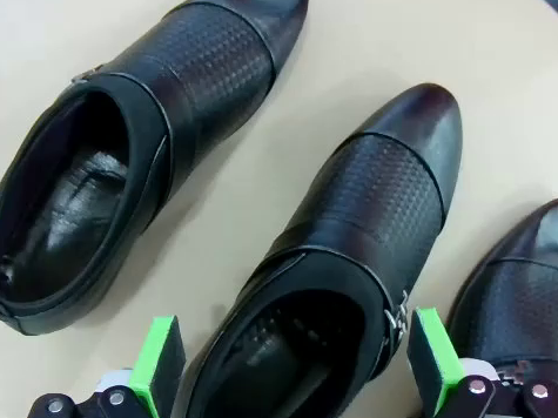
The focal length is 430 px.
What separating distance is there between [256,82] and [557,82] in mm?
272

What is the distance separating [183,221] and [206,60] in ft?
0.323

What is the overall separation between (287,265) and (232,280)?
0.295ft

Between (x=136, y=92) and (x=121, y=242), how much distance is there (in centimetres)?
6.5

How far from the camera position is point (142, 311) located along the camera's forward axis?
247 millimetres

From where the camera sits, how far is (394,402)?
0.847 ft

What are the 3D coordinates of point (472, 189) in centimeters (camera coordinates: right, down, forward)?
(13.9, -1.3, 28.4)

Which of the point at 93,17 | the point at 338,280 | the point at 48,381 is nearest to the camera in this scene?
the point at 338,280

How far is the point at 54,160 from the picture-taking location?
18.3cm

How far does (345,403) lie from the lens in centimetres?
17.6

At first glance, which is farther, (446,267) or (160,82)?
(446,267)

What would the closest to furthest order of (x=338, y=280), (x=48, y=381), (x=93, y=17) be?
(x=338, y=280), (x=48, y=381), (x=93, y=17)

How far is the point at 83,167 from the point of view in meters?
0.192

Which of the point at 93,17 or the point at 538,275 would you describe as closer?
the point at 538,275

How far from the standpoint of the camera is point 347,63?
0.284m

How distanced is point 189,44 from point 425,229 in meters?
0.164

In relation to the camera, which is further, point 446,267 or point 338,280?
point 446,267

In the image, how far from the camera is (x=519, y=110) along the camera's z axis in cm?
29.9

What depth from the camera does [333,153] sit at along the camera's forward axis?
10.05 inches

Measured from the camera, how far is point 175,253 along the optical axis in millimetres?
254

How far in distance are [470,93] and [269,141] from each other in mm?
160

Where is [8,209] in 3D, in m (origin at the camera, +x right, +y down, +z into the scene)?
(-0.124, 0.001, 0.169)

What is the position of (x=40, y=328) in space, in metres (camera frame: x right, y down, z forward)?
(-0.114, 0.057, 0.177)
